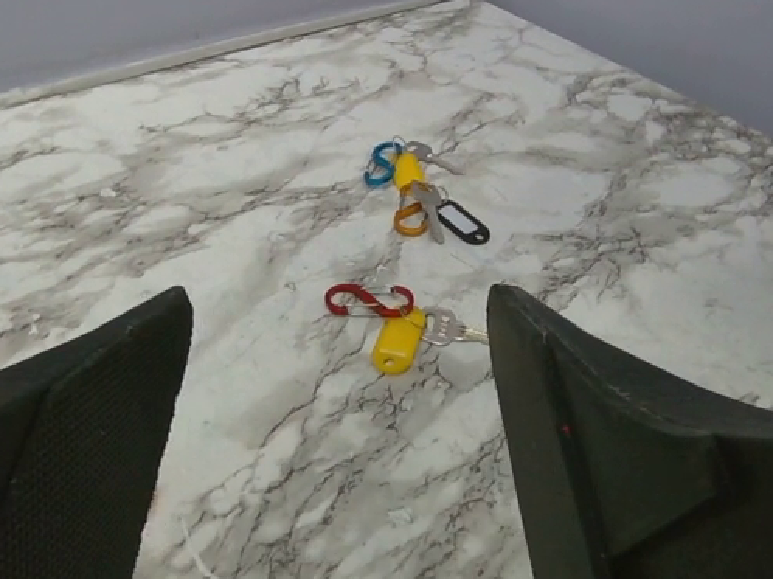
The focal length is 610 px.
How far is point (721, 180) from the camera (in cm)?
48.7
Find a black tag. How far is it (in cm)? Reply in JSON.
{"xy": [454, 216], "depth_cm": 42.1}
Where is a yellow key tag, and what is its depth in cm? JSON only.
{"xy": [396, 348], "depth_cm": 32.7}
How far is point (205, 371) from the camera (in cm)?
31.0
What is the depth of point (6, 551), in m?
0.071
